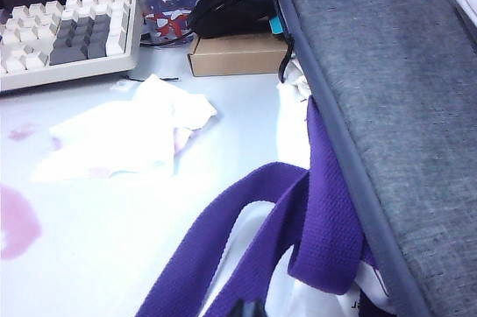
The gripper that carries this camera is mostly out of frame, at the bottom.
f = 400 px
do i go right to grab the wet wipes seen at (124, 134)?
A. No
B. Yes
A.
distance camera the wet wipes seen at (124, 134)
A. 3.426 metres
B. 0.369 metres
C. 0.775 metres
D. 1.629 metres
B.
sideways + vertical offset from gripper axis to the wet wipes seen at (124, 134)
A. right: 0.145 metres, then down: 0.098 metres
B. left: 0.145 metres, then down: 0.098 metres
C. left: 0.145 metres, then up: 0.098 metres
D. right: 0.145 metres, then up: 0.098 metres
B.
